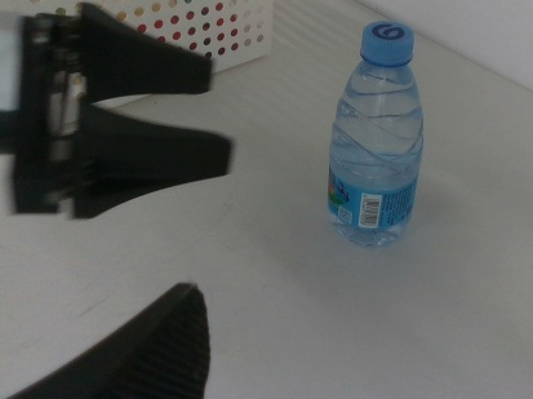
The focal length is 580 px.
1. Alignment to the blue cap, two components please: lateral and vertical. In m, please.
right by 0.012 meters and up by 0.016 meters
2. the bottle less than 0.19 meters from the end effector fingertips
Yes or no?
no
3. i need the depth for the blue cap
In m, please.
roughly 0.339 meters
